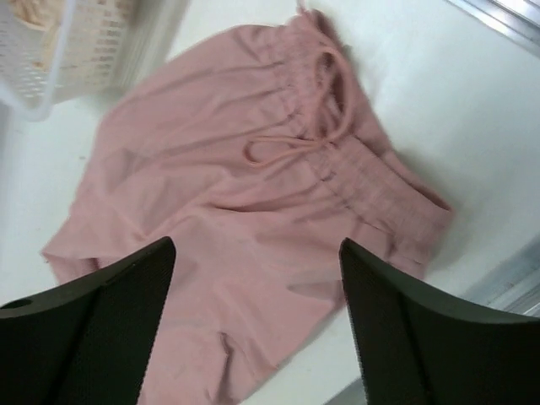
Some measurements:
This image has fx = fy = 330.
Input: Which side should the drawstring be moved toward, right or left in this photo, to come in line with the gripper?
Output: Left
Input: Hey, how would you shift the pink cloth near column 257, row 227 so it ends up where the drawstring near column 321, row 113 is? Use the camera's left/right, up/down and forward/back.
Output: Right: 2 inches, up: 4 inches and back: 1 inch
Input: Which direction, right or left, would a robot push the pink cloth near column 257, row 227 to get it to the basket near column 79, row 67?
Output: Left
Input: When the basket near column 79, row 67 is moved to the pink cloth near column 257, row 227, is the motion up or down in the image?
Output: Down
